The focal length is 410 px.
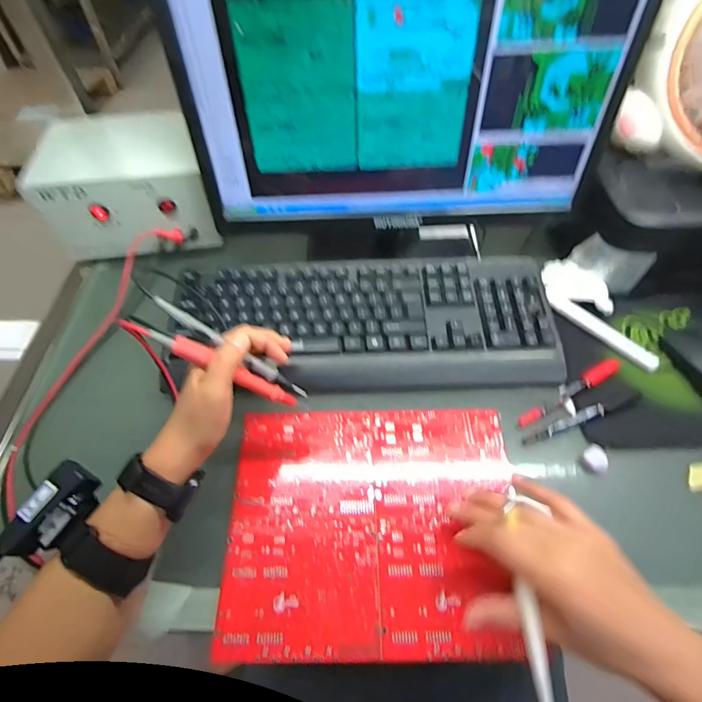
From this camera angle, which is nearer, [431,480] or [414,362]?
[431,480]

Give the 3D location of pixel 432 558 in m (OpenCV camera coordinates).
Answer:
(0.070, 0.177, 0.352)

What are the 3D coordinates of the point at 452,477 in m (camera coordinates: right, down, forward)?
(0.096, 0.120, 0.392)

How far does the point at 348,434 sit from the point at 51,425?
1.009 feet

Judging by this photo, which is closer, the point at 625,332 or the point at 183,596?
the point at 183,596

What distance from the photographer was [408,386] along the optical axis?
0.462m

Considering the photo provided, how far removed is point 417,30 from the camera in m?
0.365

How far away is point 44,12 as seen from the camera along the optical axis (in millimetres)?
1807

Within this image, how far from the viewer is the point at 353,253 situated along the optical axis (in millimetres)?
587

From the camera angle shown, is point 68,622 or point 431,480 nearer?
point 68,622

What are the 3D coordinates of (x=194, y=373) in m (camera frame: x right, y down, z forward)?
(-0.122, 0.018, 0.323)

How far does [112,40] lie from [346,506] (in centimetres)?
243.8

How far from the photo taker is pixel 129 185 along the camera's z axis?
0.482 metres

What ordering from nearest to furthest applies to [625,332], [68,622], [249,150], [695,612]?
[68,622], [695,612], [249,150], [625,332]

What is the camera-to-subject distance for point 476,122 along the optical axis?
0.419 meters

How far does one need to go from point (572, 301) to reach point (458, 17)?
1.055 feet

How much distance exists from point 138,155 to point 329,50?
1.125ft

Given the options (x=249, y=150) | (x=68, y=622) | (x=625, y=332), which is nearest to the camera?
(x=68, y=622)

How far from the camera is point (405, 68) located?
385 mm

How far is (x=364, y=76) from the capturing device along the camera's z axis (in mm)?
388

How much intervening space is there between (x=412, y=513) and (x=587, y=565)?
0.143 m

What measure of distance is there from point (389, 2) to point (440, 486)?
0.427m

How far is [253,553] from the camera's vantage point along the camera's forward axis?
0.355 metres
